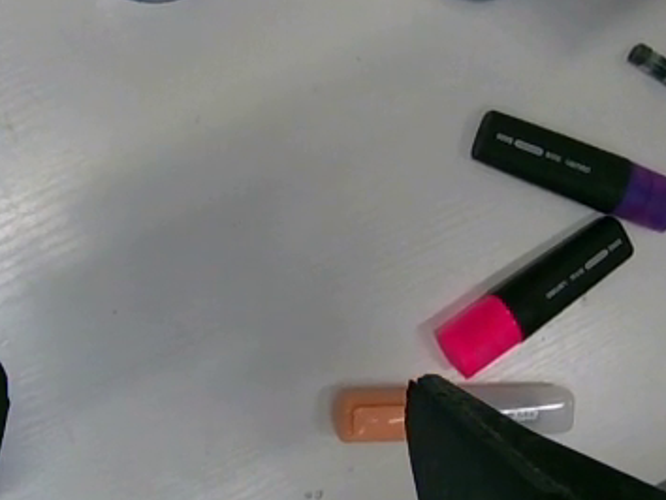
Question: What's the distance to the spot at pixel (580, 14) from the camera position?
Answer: About 37.4 cm.

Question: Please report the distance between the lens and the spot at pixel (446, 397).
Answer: About 12.8 cm.

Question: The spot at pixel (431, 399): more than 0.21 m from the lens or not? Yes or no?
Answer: No.

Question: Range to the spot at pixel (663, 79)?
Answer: About 38.5 cm.

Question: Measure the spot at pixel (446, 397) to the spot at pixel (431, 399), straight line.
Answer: About 0.6 cm.

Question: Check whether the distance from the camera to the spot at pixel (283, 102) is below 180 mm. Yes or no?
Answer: No.

